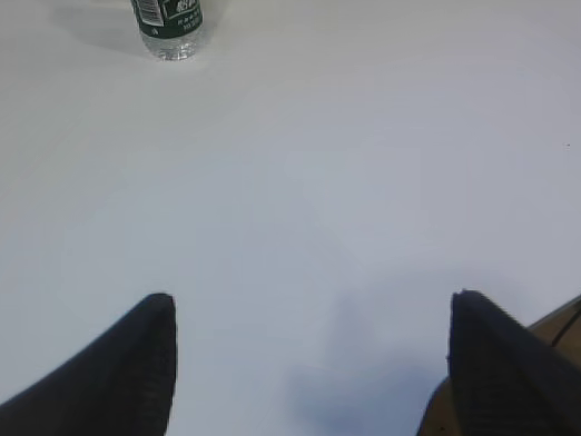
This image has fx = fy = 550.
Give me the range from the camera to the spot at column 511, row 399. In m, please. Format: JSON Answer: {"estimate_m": 0.090}
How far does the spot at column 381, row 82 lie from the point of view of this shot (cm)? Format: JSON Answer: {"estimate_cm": 49.2}
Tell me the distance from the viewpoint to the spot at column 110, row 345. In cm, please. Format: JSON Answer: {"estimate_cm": 9.6}
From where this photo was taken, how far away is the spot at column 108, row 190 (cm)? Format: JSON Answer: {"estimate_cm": 42.9}
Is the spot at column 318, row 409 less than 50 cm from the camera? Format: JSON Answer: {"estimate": true}
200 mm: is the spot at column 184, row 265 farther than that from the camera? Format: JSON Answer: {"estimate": true}
